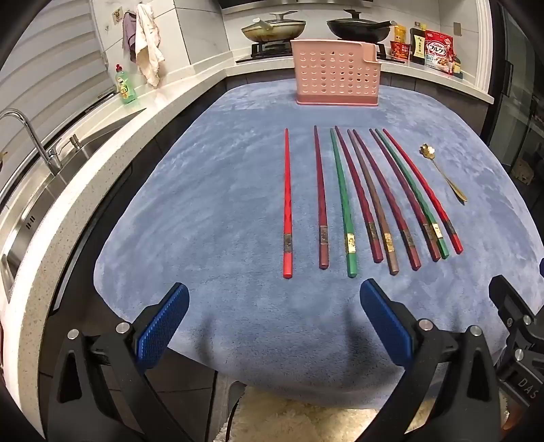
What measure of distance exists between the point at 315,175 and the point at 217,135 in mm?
206

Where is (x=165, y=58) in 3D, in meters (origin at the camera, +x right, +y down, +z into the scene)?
(-0.464, -0.698, 0.609)

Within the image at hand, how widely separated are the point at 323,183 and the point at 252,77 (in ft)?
2.371

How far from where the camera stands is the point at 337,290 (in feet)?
0.502

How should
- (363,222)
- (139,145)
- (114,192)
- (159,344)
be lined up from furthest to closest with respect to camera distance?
1. (139,145)
2. (114,192)
3. (363,222)
4. (159,344)

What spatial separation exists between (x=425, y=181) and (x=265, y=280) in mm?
225

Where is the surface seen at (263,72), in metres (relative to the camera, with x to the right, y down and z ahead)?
(-0.037, -0.582, 0.675)

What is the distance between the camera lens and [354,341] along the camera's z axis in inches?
4.94

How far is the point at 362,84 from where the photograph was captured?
0.337 metres

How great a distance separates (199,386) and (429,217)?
0.809 metres

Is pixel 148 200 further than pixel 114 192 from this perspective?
No

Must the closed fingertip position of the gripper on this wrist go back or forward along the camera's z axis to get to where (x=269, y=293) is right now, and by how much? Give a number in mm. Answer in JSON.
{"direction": "forward", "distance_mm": 29}

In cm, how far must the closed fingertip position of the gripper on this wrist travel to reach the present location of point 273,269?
4.2

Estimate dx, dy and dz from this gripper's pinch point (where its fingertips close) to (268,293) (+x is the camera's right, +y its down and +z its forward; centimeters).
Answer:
(-0.3, 2.3, 2.9)

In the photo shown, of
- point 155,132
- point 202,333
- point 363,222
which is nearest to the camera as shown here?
point 202,333

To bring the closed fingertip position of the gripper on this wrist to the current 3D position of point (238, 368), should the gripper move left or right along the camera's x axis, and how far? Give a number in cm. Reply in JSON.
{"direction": "left", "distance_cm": 2.5}

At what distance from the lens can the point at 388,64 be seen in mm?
549

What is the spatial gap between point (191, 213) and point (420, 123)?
44.5cm

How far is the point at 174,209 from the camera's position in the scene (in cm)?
23.4

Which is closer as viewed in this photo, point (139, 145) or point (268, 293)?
point (268, 293)

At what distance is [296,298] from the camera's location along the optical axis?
0.506 ft

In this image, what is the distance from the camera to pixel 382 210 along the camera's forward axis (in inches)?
7.48

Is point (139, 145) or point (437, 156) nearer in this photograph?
point (437, 156)

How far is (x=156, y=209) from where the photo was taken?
0.241m

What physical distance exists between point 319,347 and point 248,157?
0.792 feet

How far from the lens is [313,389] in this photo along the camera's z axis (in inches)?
4.29

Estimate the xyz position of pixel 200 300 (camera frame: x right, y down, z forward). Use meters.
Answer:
(-0.061, 0.068, 0.161)
